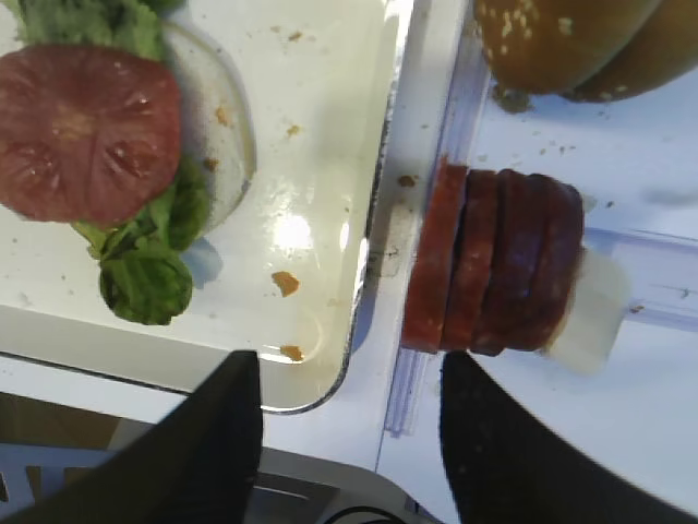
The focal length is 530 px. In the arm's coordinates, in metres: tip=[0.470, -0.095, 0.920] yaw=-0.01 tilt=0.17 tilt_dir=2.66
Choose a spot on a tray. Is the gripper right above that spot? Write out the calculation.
Tray: at (316, 62)
Spot straight below the gripper: (387, 232)
Offset right in the picture ≈ -0.030 m
Offset up in the picture ≈ 0.066 m
Picture right, in the arm's axes = (cos(yaw), sin(yaw)) = (cos(-0.01), sin(-0.01)) = (1.000, -0.010)
Picture up, in the arm's axes = (-sin(yaw), cos(yaw)) = (0.010, 1.000)
Move = offset right · picture right + offset up · picture up = -0.030 · (1.000, -0.010) + 0.066 · (0.010, 1.000) = (-0.029, 0.066) m
New position = tip + move = (0.470, -0.095) + (-0.029, 0.066) = (0.441, -0.029) m
Length of the move = √((-0.029)² + 0.066²) = 0.072 m
Lined up (within 0.02 m)? 0.072 ≥ 0.02, so no
